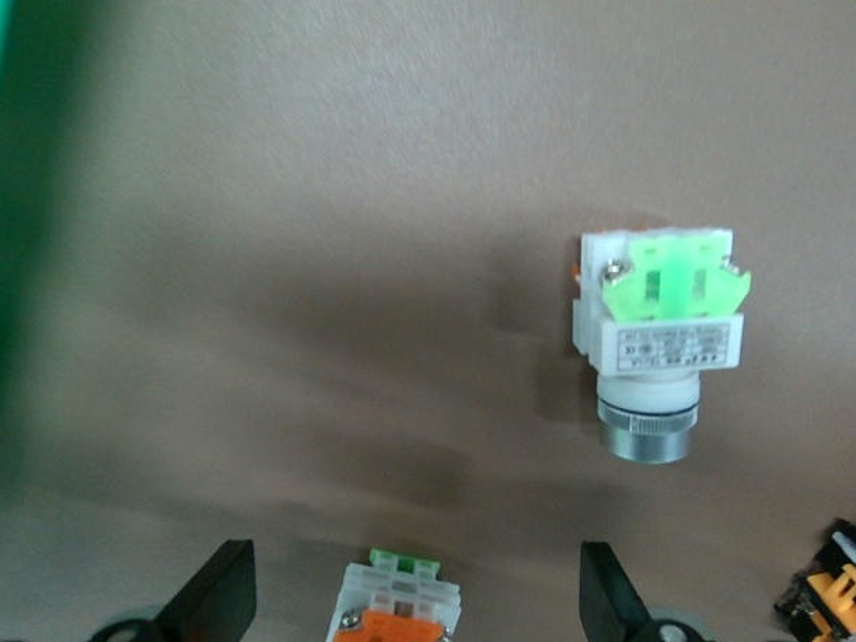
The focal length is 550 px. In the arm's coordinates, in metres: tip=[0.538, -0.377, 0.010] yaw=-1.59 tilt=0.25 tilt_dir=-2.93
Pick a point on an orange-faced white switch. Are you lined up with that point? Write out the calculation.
Orange-faced white switch: at (394, 625)
Where the gripper would land: (419, 518)
Offset right in the picture ≈ -0.008 m
Offset up in the picture ≈ -0.028 m
Picture right, in the arm's axes = (cos(yaw), sin(yaw)) = (cos(-1.59), sin(-1.59)) = (-0.019, -1.000)
Picture up, in the arm's axes = (-sin(yaw), cos(yaw)) = (1.000, -0.019)
Move = offset right × picture right + offset up × picture up = -0.008 × (-0.019, -1.000) + (-0.028) × (1.000, -0.019) = (-0.028, 0.009) m
New position = tip + move = (0.538, -0.377) + (-0.028, 0.009) = (0.510, -0.368) m
Distance to move = √((-0.028)² + 0.009²) = 0.029 m
Lined up (within 0.02 m)? 0.029 ≥ 0.02, so no
